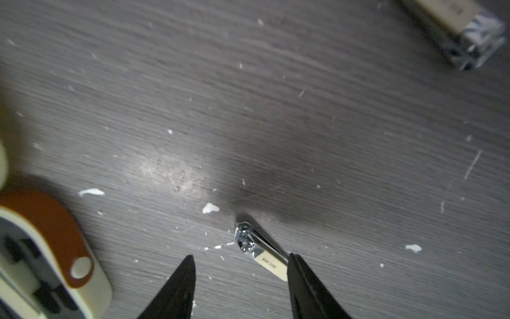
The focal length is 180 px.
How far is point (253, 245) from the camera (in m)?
0.116
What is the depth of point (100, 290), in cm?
12.7
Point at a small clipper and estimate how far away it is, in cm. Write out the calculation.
Position in the image: (255, 246)
Edge pixels: (255, 260), (269, 242)
Apparent size = sqrt((269 - 255)**2 + (260 - 242)**2) = 23 px
Actual size ~ 1.5 cm
Distance = focal length * actual size / apparent size = 180 * 1.5 / 23 = 11.7 cm
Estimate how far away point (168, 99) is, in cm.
9.5
